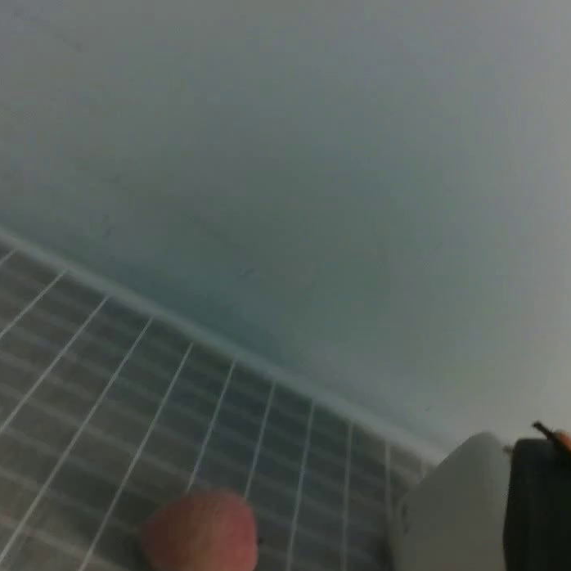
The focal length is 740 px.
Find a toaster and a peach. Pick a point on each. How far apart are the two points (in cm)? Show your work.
Toaster: at (452, 516), depth: about 56.2 cm
Peach: at (200, 541), depth: about 48.2 cm
Gap in the image plane: about 17.7 cm
Depth gap = 56.2 - 48.2 = 8.0 cm
Straight-line distance = sqrt(gap in the image plane^2 + depth gap^2) = sqrt(17.7^2 + 8.0^2) = 19.4 cm
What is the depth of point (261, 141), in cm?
65.4
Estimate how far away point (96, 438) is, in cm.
60.4
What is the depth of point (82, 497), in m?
0.553
